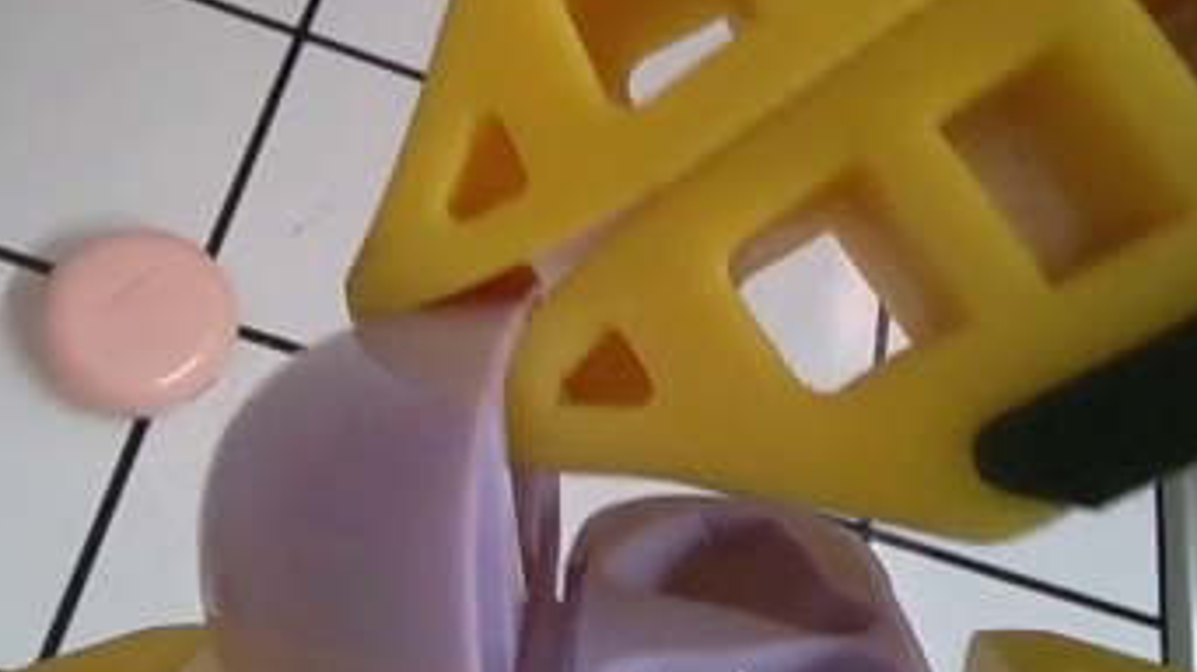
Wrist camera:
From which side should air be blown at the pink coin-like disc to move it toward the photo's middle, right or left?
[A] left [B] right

A

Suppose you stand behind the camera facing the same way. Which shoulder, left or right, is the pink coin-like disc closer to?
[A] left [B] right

A

